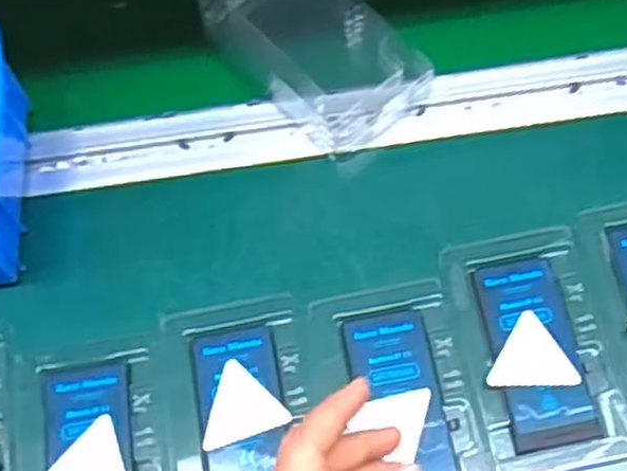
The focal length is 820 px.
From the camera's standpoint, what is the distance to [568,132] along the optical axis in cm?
48.5

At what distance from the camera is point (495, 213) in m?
0.453

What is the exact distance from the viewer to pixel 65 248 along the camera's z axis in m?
0.476

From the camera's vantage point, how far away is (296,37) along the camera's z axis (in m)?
0.519

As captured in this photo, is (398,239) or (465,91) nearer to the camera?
(398,239)

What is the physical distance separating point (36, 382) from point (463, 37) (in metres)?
1.004

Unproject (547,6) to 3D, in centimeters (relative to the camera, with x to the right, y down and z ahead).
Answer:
(34.6, -33.4, 123.3)

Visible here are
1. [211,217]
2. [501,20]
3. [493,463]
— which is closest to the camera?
[493,463]

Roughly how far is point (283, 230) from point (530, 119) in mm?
165

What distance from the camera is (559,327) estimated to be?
420mm

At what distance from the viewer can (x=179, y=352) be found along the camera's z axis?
43.2 cm

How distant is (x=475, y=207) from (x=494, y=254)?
31mm

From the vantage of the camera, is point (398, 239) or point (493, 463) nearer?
point (493, 463)

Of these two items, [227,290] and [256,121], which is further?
[256,121]

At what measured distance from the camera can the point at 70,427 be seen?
419 mm

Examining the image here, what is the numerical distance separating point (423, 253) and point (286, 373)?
3.90 inches

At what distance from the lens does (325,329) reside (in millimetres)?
428

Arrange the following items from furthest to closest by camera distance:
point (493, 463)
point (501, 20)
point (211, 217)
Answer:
point (501, 20) > point (211, 217) > point (493, 463)

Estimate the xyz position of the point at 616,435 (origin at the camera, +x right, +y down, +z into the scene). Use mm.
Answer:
(151, 99, 393)

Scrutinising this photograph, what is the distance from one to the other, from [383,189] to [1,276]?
0.689 ft

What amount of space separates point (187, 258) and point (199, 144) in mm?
77

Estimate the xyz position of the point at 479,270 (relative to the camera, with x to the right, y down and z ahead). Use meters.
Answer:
(0.090, 0.019, 0.438)

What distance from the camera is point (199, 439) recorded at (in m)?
0.411
